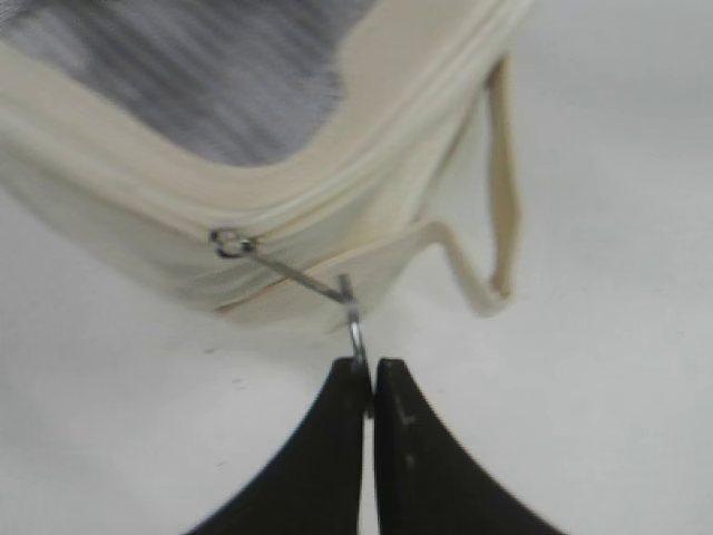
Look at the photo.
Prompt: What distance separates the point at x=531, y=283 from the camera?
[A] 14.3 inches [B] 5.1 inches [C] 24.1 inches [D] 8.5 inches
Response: [D]

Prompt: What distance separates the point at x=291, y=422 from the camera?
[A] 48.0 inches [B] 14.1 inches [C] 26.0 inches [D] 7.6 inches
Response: [D]

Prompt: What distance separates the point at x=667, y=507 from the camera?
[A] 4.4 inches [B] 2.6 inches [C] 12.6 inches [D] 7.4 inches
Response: [D]

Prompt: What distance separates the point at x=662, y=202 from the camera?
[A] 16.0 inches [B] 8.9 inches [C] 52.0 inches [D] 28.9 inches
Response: [B]

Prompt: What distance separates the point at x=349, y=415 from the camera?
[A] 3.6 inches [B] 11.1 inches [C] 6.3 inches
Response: [A]

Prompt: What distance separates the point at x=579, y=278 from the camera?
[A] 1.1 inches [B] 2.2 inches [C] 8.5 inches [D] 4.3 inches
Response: [C]

